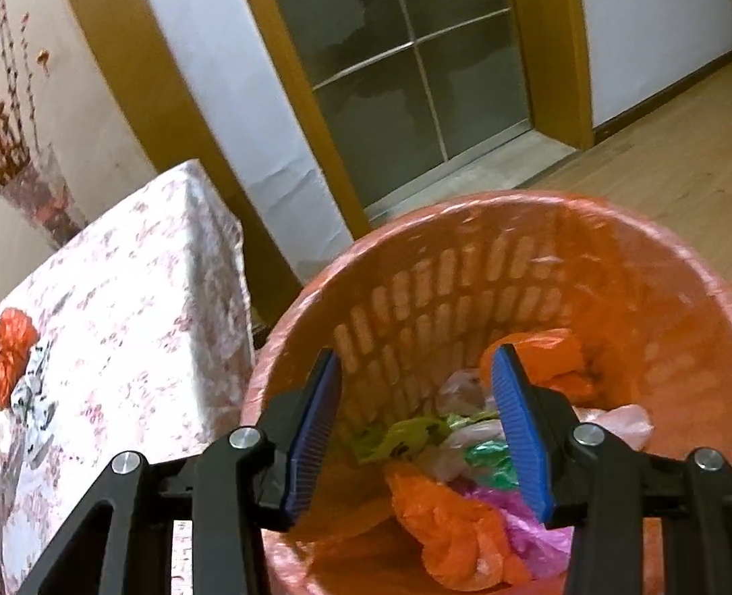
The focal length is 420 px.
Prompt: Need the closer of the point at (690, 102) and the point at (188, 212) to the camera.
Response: the point at (188, 212)

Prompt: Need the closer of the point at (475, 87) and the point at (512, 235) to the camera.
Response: the point at (512, 235)

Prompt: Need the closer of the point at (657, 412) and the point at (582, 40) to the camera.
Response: the point at (657, 412)

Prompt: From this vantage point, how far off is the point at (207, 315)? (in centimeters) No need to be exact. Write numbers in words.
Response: thirty-two centimetres

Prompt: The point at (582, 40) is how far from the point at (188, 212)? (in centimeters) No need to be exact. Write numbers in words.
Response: one hundred thirty-nine centimetres

